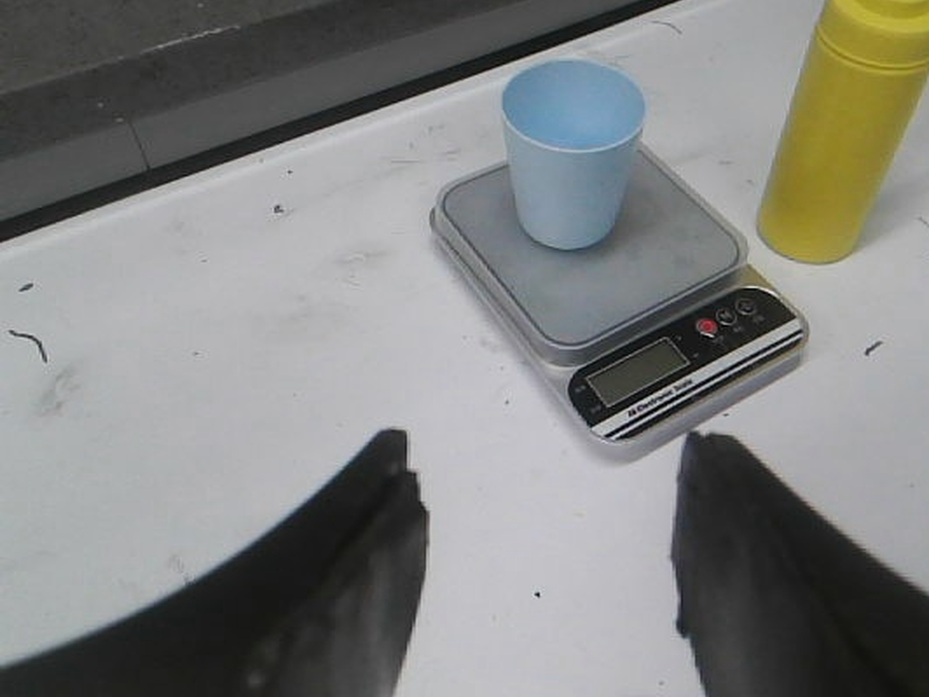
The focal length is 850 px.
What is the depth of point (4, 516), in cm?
40.7
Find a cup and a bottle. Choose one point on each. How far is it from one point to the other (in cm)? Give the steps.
Cup: pixel (571, 110), depth ≈ 46.4 cm
Bottle: pixel (886, 14), depth ≈ 41.6 cm
Offset across the image ≈ 15.5 cm
Depth offset = 46.4 - 41.6 = 4.8 cm
Straight-line distance = √(offset across the image² + depth offset²) = √(15.5² + 4.8²) = 16.2 cm
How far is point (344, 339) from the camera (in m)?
0.48
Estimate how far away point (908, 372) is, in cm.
48.0
